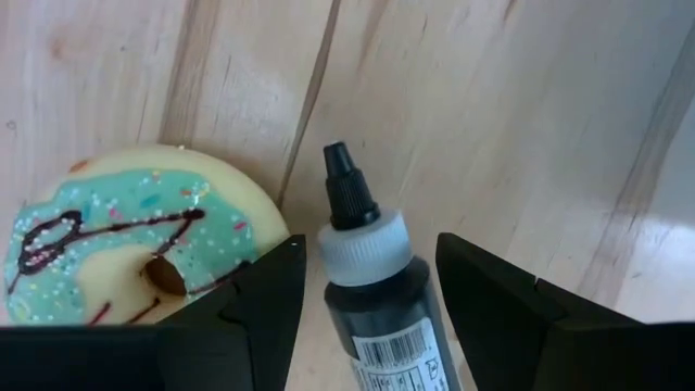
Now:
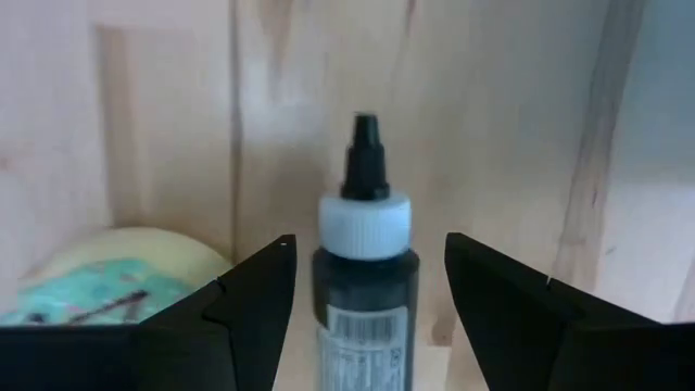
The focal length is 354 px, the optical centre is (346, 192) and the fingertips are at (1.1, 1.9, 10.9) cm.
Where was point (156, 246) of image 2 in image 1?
[216, 169]
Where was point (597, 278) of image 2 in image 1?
[619, 298]
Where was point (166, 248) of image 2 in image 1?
[225, 174]
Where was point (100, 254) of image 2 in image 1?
[154, 161]
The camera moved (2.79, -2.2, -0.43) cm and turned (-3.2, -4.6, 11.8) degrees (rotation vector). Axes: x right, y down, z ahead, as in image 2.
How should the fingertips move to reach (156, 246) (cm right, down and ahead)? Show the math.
Same point in image 1: (216, 169)
Lens distortion: small
Corrected for the turn = (216, 169) rotated by (3.2, 4.6, -11.8) degrees = (243, 174)
Shift in x = 243 − 156 = 87 px
Pixels from centre = 243 − 346 = -103 px
Depth = (focal length × move right − pixels from centre × move ahead) ÷ shift = (354 × 2.79 − (-103) × (-0.43)) ÷ 87 = (987.66 − 44.29) ÷ 87 = 943.37 ÷ 87 = 10.8 cm
Right of the camera = (x − centre x) × depth ÷ focal length = (156 − 346) × 10.8 ÷ 354 = -5.8 cm
Down from the camera = (y − centre y) × depth ÷ focal length = (246 − 192) × 10.8 ÷ 354 = 1.6 cm
Offset = (right, down, depth) − fingertips = (-5.8, 1.6, 10.8) − (1.1, 1.9, 10.9) = (-6.9, -0.3, -0.1) cm
Between the fingers? no
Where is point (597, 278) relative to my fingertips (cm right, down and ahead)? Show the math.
Same point in image 1: (619, 298)
Lens distortion: small
Corrected for the turn = (619, 298) rotated by (3.2, 4.6, -11.8) degrees = (679, 220)
Shift in x = 679 − 597 = 82 px
Pixels from centre = 679 − 346 = 333 px
Depth = (focal length × move right − pixels from centre × move ahead) ÷ shift = (354 × 2.79 − 333 × (-0.43)) ÷ 82 = (987.66 − (-143.19)) ÷ 82 = 1130.85 ÷ 82 = 13.8 cm
Right of the camera ≈ 10.0 cm
Down from the camera ≈ 3.4 cm
Offset = (right, down, depth) − fingertips = (10.0, 3.4, 13.8) − (1.1, 1.9, 10.9) = (8.9, 1.5, 2.9) cm
Between the fingers? no
